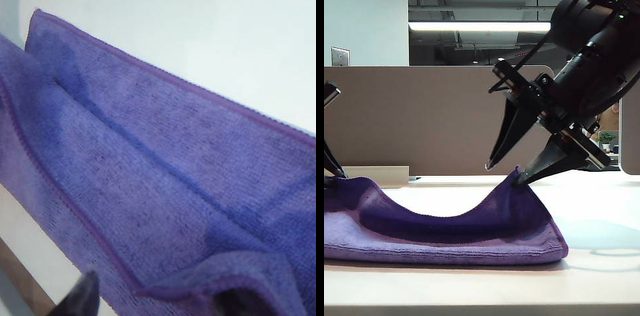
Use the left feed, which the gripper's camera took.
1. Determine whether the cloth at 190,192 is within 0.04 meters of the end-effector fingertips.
Nope.
